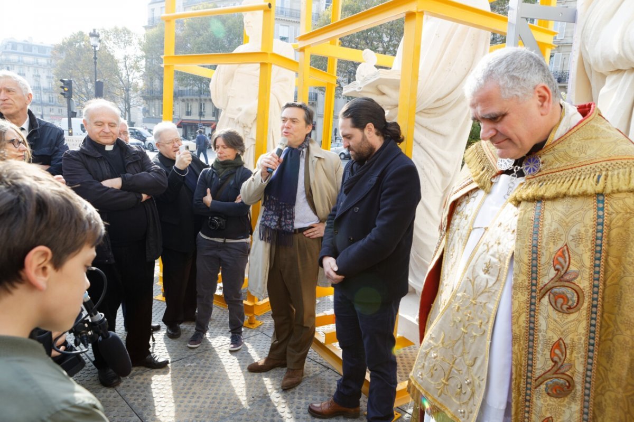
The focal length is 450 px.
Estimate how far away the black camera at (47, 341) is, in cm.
166.2
